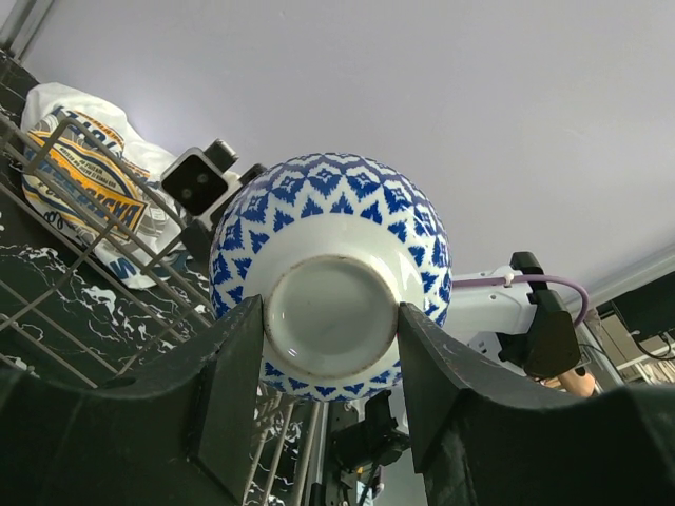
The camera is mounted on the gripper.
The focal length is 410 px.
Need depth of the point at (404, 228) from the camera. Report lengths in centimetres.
15.7 cm, roughly.
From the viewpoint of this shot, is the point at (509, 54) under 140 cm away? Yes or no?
Yes.
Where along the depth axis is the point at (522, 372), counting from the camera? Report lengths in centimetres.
Looks like 47.5 cm.
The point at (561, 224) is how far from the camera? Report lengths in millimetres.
771 mm, roughly.
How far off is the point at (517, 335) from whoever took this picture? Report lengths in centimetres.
That's 45.9 cm.
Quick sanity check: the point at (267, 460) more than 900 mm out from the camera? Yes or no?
No.
